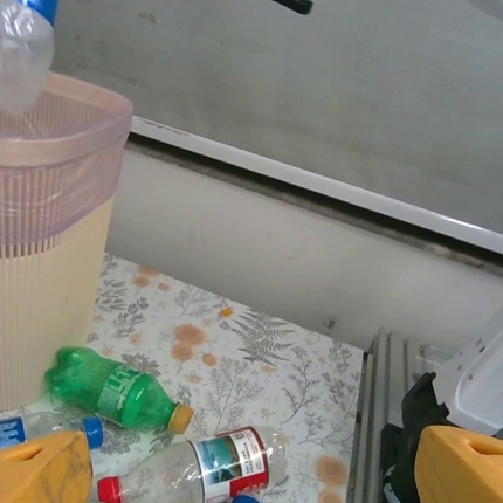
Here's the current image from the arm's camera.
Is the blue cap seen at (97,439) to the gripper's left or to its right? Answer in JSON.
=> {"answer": "left"}
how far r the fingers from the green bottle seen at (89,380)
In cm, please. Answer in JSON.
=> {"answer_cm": 42.9}
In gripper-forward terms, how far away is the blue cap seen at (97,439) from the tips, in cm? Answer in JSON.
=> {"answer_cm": 26.7}
